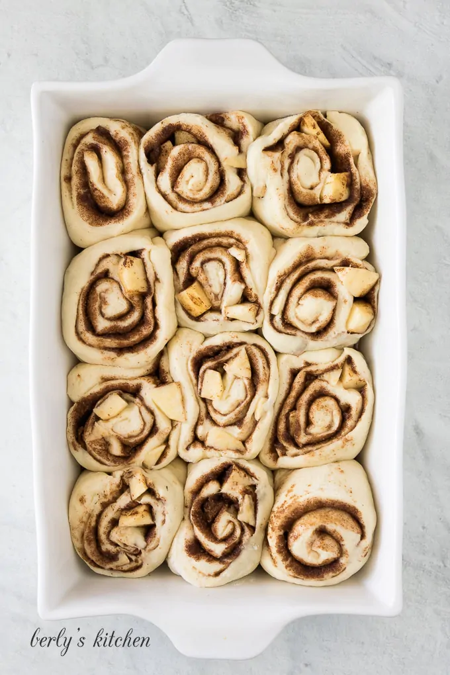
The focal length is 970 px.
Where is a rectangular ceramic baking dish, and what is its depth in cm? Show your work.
Pixel: (49, 357)
Edge pixels: (210, 654), (219, 40)
Size in pixels = √((219 - 210)² + (654 - 40)²) = 614 px
True size ≈ 40.7 cm
Distance = focal length · true size / size in pixels = 970 · 40.7 / 614 = 64.3 cm
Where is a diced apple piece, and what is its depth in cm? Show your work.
Pixel: (357, 279)
Edge pixels: (335, 271), (375, 283)
Size in pixels = √((375 - 335)² + (283 - 271)²) = 42 px
True size ≈ 2.8 cm
Distance = focal length · true size / size in pixels = 970 · 2.8 / 42 = 64.7 cm
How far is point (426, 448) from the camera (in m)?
0.755
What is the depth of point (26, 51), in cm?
75.1
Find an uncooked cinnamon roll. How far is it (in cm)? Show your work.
Pixel: (120, 301)
Edge pixels: (102, 363), (140, 231)
Size in pixels = √((140 - 102)² + (363 - 231)²) = 137 px
True size ≈ 9.3 cm
Distance = focal length · true size / size in pixels = 970 · 9.3 / 137 = 65.8 cm
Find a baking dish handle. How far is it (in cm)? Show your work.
Pixel: (216, 61)
Edge pixels: (141, 71), (301, 76)
Size in pixels = √((301 - 141)² + (76 - 71)²) = 160 px
True size ≈ 10.4 cm
Distance = focal length · true size / size in pixels = 970 · 10.4 / 160 = 63.0 cm
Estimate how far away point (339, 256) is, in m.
0.664
